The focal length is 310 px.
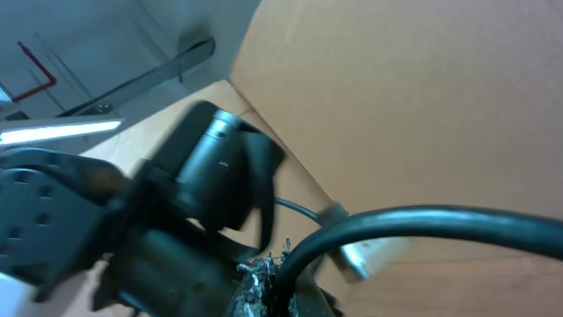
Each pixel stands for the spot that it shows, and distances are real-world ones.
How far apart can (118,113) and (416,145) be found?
3499mm

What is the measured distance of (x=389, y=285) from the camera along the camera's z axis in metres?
0.871

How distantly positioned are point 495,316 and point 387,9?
0.568m

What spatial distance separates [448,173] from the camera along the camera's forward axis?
605mm

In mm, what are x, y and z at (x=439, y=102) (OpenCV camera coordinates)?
(273, -97, 534)

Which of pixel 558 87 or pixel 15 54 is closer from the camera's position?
pixel 558 87

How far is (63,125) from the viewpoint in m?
2.756

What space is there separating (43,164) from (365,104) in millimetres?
578

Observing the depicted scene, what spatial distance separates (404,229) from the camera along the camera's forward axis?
0.176 ft

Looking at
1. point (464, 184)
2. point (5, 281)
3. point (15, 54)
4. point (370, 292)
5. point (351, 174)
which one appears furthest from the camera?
point (15, 54)

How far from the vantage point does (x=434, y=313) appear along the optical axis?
2.158 feet

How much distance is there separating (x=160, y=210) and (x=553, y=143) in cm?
54.4

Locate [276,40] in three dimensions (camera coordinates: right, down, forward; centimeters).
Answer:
(-1.2, -27.1, 72.4)

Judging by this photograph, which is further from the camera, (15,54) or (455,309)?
(15,54)

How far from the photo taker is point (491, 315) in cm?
55.3

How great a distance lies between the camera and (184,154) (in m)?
0.188

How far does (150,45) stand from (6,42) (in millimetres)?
1200

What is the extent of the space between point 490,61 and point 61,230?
53.4 centimetres

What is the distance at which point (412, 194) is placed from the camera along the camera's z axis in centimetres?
70.3

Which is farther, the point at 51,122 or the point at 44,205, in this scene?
the point at 51,122

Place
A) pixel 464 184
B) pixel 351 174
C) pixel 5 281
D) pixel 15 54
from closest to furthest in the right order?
pixel 5 281 < pixel 464 184 < pixel 351 174 < pixel 15 54

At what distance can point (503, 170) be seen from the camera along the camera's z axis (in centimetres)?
52.4

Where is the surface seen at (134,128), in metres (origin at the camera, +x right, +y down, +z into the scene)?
(-0.416, -0.085, 0.893)
